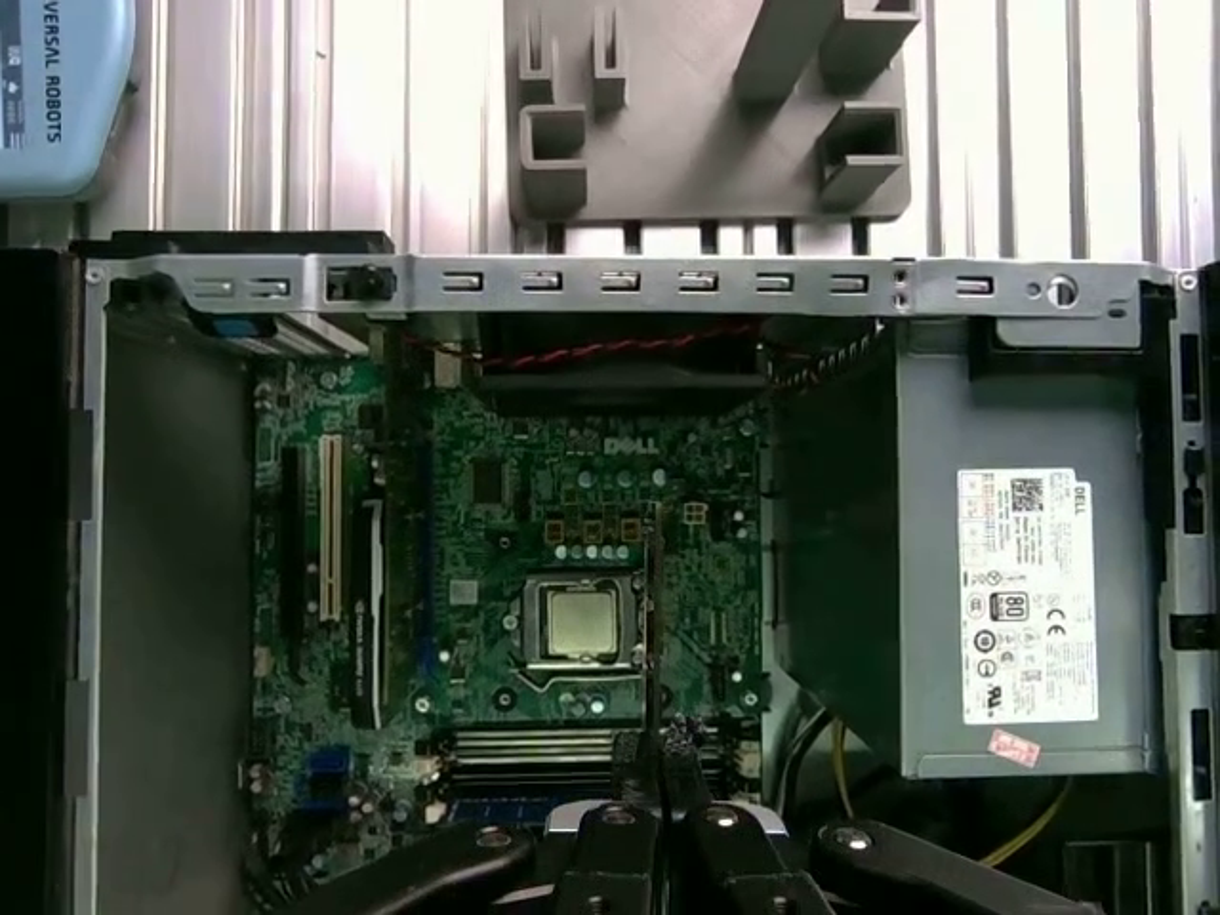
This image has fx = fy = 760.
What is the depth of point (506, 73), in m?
0.384
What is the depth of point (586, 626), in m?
0.360
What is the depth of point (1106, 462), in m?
0.232
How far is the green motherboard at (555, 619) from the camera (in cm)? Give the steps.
Real size ≈ 24.2 cm
Edge pixels: (256, 615), (761, 622)
Apparent size = √((761 − 256)² + (622 − 615)²) = 505 px
Depth = focal length × real size ÷ apparent size = 760 × 24.2 ÷ 505 = 36.4 cm
